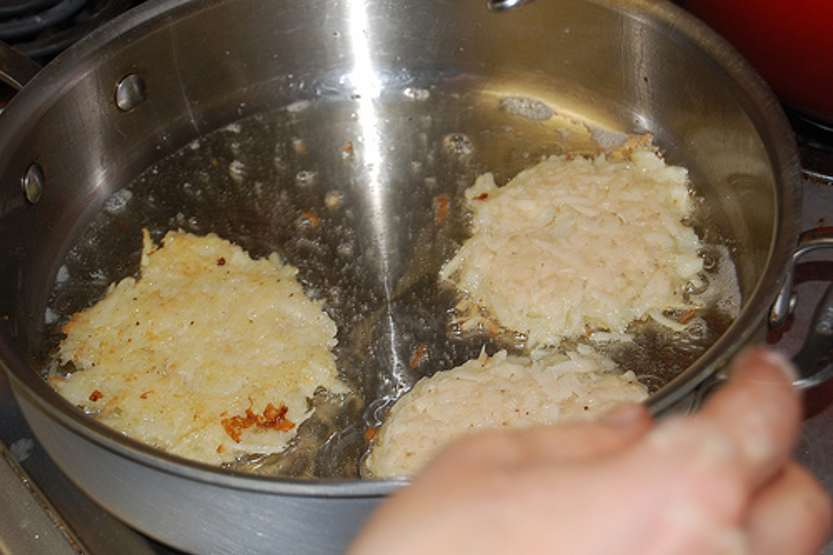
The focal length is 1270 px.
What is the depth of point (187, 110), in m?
0.566
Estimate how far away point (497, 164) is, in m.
0.543
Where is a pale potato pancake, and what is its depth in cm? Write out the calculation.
Location: (200, 352)
Edges: (60, 355), (334, 345)
Apparent size = √((334 − 60)² + (355 − 345)²) = 274 px
True size ≈ 10.3 cm
Depth = focal length × true size ÷ apparent size = 1270 × 10.3 ÷ 274 = 47.7 cm
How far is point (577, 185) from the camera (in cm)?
51.9
